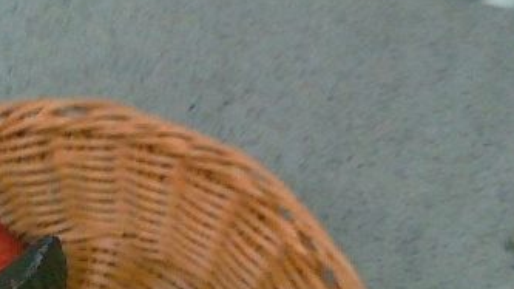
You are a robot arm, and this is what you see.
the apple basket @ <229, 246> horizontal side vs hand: Left.
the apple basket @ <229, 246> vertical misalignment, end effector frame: Down 0.099m.
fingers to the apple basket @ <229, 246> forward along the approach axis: 0.110m.
